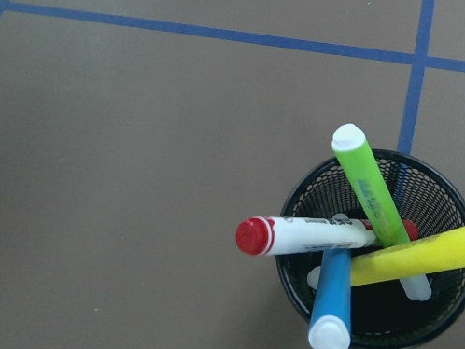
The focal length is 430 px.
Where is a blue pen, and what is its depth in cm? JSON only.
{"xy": [331, 317], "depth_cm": 16.2}
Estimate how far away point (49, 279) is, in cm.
30.8
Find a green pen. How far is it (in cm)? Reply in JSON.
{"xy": [353, 152], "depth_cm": 19.0}
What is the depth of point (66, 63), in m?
0.382
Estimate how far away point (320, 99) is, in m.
0.334
